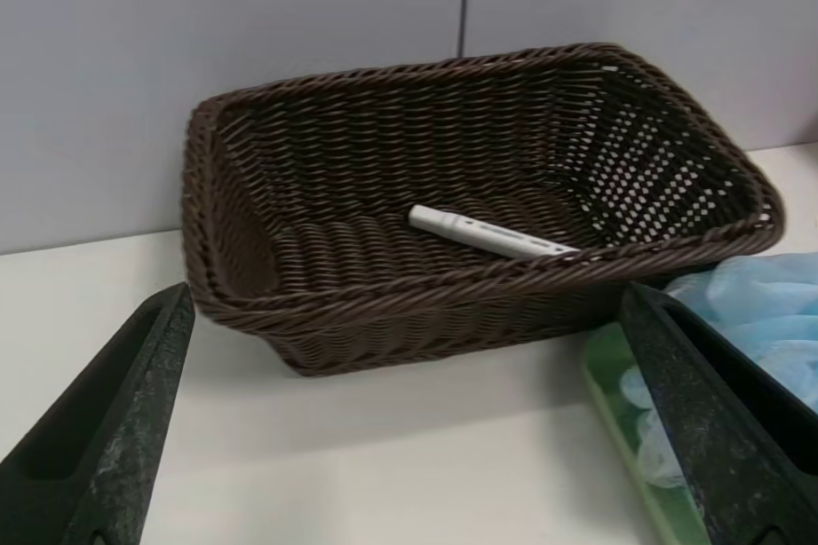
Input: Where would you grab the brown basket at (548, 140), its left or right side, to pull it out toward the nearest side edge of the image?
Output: Right
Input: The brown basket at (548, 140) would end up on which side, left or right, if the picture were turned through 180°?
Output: Left
